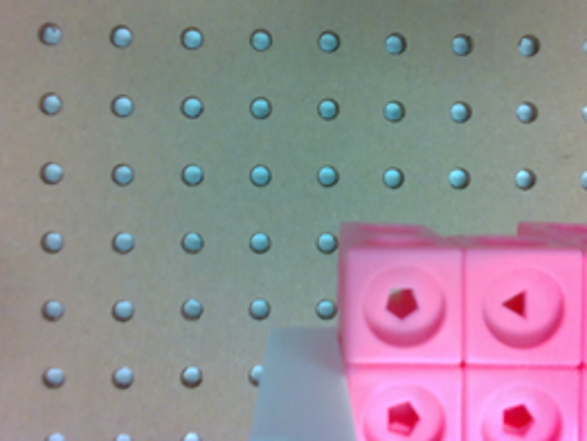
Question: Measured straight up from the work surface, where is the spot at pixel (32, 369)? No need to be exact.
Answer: About 0.00 m

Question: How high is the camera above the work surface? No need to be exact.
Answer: About 0.25 m

